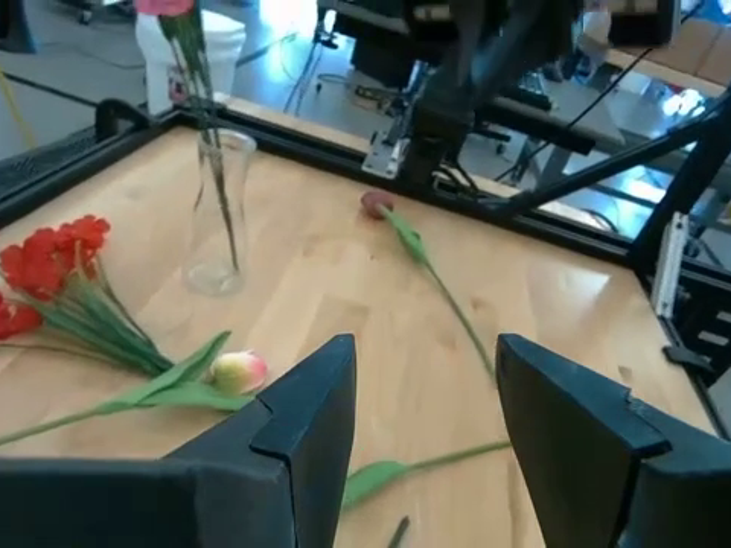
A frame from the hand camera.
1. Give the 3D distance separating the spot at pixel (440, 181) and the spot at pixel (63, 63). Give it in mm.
The distance is about 3313 mm.
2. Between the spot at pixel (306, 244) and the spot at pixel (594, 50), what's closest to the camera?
the spot at pixel (306, 244)
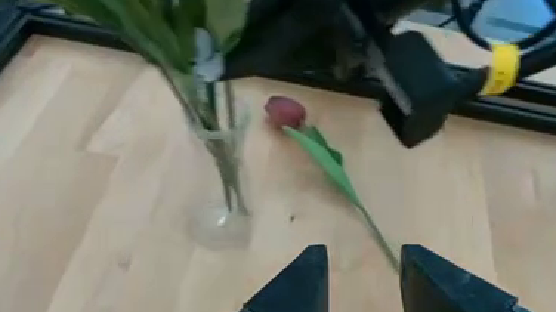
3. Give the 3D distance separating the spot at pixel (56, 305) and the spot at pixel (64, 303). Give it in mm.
The distance is about 6 mm.
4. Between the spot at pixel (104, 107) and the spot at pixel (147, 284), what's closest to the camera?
the spot at pixel (147, 284)
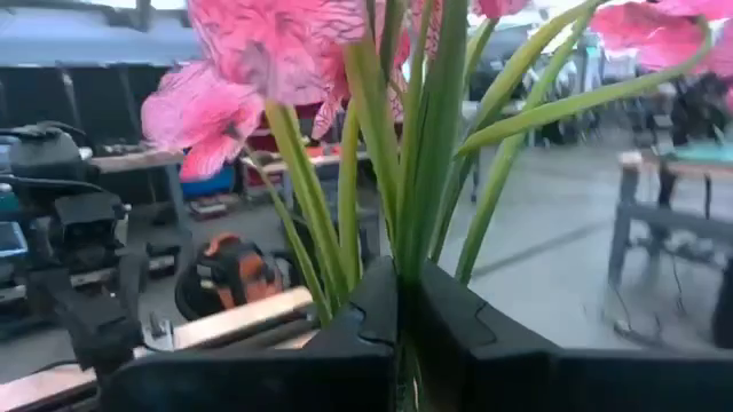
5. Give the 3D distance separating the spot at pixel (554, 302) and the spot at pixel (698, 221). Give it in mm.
The distance is about 850 mm.
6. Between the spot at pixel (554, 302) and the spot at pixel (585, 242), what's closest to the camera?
the spot at pixel (554, 302)
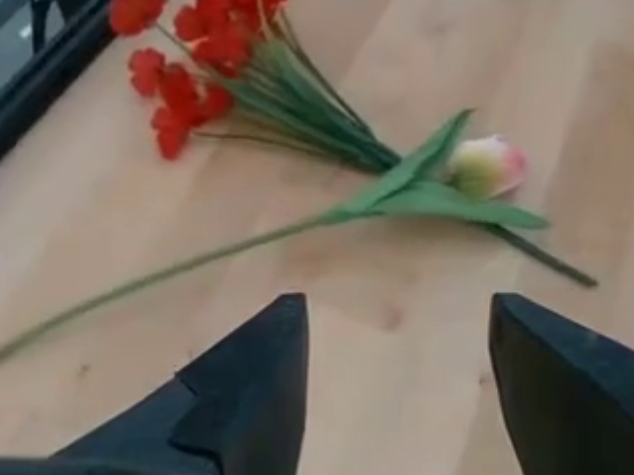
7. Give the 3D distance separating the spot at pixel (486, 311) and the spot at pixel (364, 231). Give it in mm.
The distance is about 77 mm.
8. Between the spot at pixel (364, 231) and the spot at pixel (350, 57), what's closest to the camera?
the spot at pixel (364, 231)
